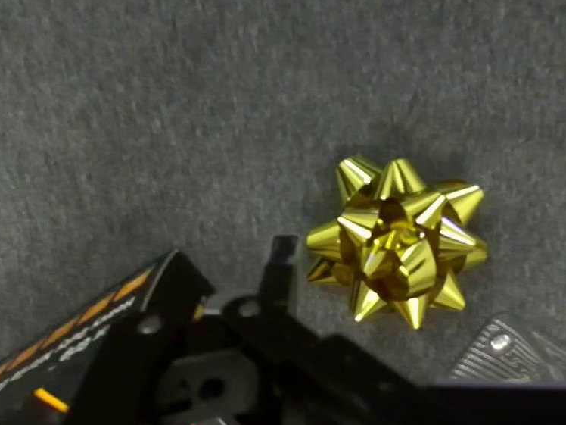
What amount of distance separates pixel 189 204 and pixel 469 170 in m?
0.108

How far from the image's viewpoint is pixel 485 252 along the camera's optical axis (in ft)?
0.686

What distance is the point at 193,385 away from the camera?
115mm

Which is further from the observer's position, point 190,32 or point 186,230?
point 186,230

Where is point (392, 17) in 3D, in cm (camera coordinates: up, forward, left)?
(6.8, 18.8, -3.8)

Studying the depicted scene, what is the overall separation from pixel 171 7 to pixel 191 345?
12.6 cm

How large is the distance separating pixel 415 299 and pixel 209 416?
4.04 inches

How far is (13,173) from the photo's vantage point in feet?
0.718

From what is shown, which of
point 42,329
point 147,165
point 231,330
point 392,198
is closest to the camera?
point 231,330

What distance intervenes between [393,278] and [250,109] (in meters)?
0.080

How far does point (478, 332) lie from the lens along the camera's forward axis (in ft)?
0.759

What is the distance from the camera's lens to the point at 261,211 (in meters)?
0.217

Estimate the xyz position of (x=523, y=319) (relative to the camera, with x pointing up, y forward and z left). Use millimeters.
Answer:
(-46, 228, -103)

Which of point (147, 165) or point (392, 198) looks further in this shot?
point (147, 165)

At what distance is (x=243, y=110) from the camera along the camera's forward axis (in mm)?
204

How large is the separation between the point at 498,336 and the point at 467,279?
31 mm

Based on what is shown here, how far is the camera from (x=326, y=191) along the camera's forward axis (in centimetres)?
21.2

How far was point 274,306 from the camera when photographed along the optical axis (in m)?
0.118

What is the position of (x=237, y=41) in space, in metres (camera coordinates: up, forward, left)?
(0.060, 0.195, 0.016)

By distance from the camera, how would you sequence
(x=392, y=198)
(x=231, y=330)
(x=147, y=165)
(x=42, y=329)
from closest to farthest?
(x=231, y=330)
(x=392, y=198)
(x=147, y=165)
(x=42, y=329)

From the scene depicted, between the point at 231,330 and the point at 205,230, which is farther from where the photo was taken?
the point at 205,230

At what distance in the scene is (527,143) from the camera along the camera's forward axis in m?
0.200
